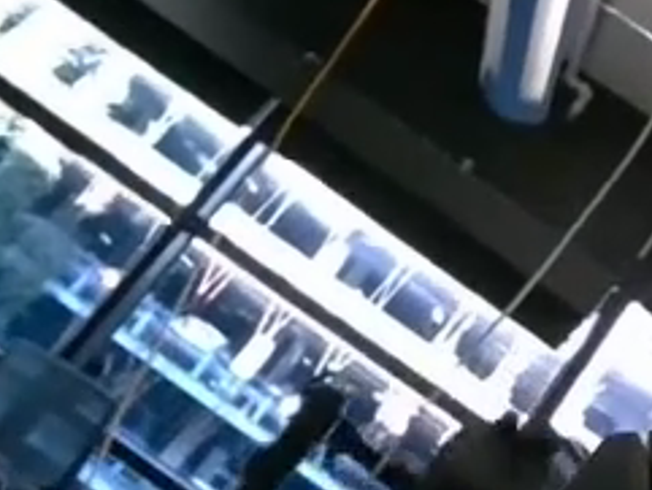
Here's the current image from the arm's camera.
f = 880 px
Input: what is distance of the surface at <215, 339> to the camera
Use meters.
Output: 3.69 m
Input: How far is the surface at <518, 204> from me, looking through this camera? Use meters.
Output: 3.38 m
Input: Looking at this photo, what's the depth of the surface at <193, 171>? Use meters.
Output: 3.83 m
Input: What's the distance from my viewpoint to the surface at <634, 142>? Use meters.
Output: 3.38 m
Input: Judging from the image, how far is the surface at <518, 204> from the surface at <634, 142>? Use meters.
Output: 0.54 m
